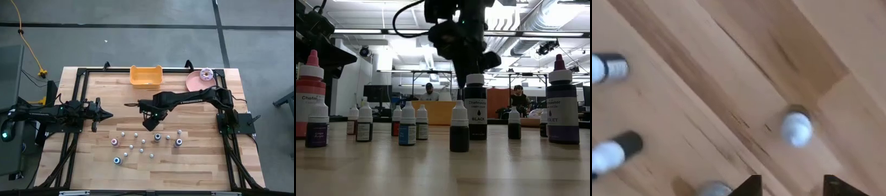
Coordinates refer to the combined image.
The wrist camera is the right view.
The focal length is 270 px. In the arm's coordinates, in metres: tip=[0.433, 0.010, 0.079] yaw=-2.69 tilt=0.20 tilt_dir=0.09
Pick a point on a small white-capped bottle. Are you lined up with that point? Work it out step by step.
Small white-capped bottle: at (795, 127)
Going straight down, the gripper lands at: (803, 150)
Offset right in the picture ≈ -0.005 m
Offset up in the picture ≈ 0.012 m
Picture right, in the arm's axes = (cos(yaw), sin(yaw)) = (cos(-2.69), sin(-2.69)) = (-0.900, -0.436)
Picture up, in the arm's axes = (-sin(yaw), cos(yaw)) = (0.436, -0.900)
Move = offset right * picture right + offset up * picture up = -0.005 * (-0.900, -0.436) + 0.012 * (0.436, -0.900) = (0.010, -0.009) m
New position = tip + move = (0.433, 0.010) + (0.010, -0.009) = (0.443, 0.001) m
Length of the move = sqrt(0.010^2 + (-0.009)^2) = 0.013 m
Lined up (within 0.02 m)? 0.013 < 0.02, so yes
